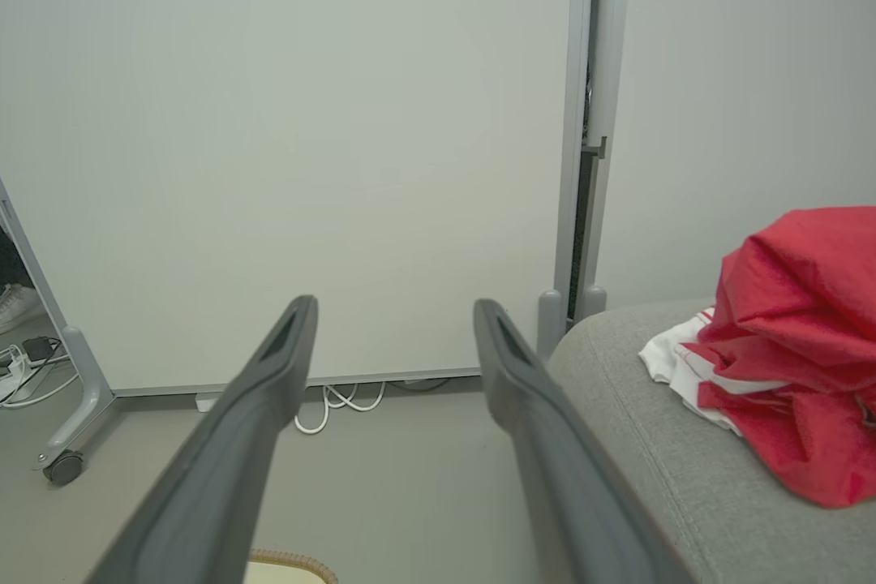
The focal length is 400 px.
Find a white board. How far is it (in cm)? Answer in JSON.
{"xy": [259, 152], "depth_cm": 64.5}
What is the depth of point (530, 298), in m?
0.745
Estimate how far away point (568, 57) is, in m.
0.571
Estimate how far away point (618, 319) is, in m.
0.447
